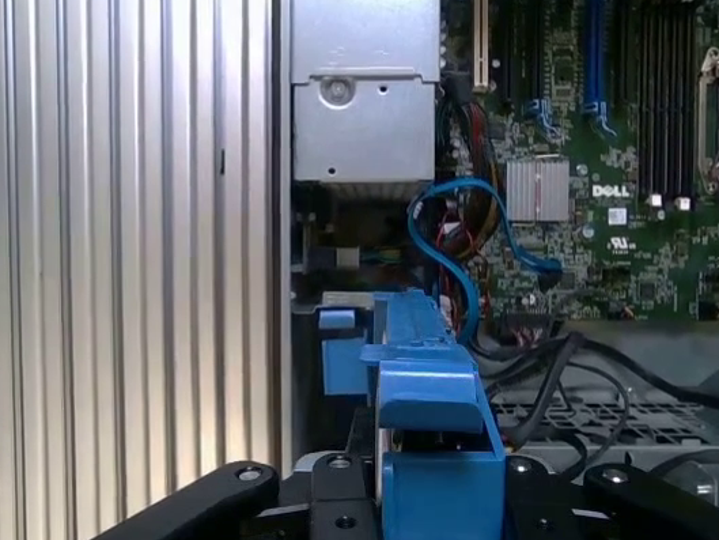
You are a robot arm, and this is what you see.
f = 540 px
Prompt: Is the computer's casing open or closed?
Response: Open, with the insides exposed

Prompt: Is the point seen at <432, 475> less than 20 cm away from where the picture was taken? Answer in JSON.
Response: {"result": true}

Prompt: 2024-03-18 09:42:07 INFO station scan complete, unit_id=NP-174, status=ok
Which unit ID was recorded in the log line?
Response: The recorded unit ID was NP-174.

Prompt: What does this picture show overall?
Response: A black robotic gripper is at a blue plastic part inside an opened computer, with a green circuit board and cables on the right and a ribbed metal surface on the left.

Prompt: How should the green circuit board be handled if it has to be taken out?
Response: Disconnect the power and cables first, then hold it by its edges without touching the components.

